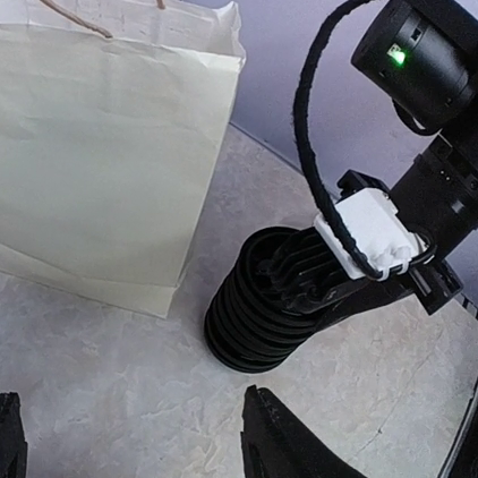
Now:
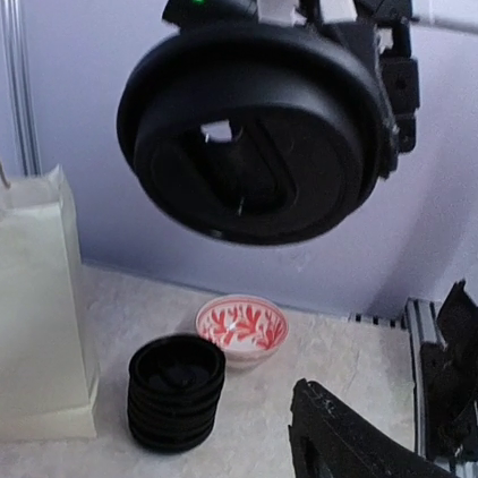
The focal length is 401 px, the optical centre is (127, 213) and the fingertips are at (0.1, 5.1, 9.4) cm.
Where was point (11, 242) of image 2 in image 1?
[159, 88]
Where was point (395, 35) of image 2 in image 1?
out of view
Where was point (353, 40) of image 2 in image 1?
out of view
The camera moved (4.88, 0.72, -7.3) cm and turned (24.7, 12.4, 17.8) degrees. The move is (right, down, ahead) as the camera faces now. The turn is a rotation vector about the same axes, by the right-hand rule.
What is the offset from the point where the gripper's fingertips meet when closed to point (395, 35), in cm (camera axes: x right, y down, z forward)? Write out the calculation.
Match in image 1: out of view, so can't triangulate
Depth ≈ 15.4 cm
Right of the camera ≈ 13.3 cm
Down from the camera ≈ -8.8 cm
From the fingertips = (right, down, depth) − fingertips = (13.3, -8.8, 15.4) − (0.1, 5.1, 9.4) = (13.2, -13.9, 6.0) cm
Would the fingertips close on that exact spot? no
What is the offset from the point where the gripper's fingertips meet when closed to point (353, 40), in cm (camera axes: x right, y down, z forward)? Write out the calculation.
Match in image 1: out of view, so can't triangulate
Depth ≈ 13.1 cm
Right of the camera ≈ 8.9 cm
Down from the camera ≈ -6.9 cm
From the fingertips = (right, down, depth) − fingertips = (8.9, -6.9, 13.1) − (0.1, 5.1, 9.4) = (8.8, -12.0, 3.7) cm
Would the fingertips close on that exact spot? no
